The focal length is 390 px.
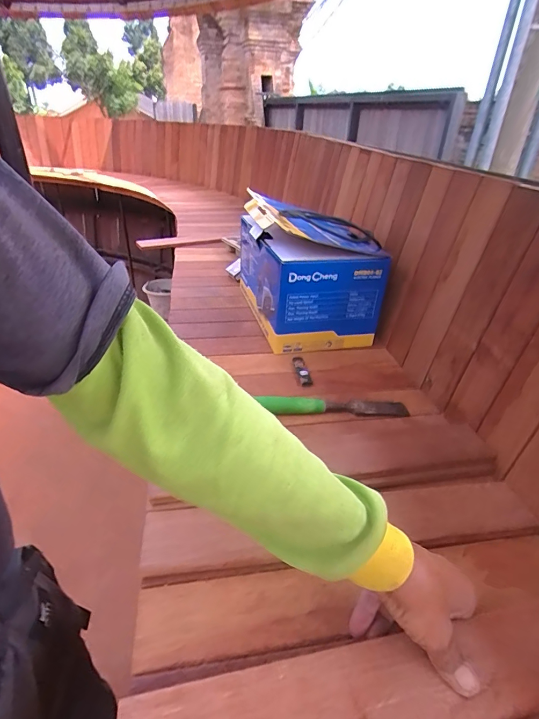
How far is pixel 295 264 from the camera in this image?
2.095ft

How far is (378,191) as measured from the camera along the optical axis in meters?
0.854

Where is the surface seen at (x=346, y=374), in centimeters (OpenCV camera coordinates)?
(13.5, 2.7, 68.7)

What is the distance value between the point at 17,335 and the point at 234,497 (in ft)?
0.508

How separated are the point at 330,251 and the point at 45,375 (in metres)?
0.529

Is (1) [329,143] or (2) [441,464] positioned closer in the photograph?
(2) [441,464]

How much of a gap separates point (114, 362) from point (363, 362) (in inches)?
22.05

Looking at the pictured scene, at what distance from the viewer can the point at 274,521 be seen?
26.0 centimetres

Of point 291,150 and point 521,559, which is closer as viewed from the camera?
point 521,559

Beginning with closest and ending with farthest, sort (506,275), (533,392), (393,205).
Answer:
(533,392), (506,275), (393,205)

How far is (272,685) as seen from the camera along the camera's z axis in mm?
284

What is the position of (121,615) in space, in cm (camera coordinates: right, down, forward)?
(-40.8, 70.2, 107.3)

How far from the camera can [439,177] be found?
24.44 inches

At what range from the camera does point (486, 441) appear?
1.664 feet

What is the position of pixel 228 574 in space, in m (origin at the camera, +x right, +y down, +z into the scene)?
(-0.039, 0.205, 0.373)

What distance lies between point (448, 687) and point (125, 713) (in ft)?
0.755

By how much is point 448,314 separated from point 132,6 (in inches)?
100.72

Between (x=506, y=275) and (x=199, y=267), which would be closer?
(x=506, y=275)

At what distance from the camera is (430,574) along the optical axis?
280mm

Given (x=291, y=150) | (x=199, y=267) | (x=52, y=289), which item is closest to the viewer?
(x=52, y=289)

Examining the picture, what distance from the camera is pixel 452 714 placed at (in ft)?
0.898

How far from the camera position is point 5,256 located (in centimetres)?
17.9

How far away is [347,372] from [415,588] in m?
0.445
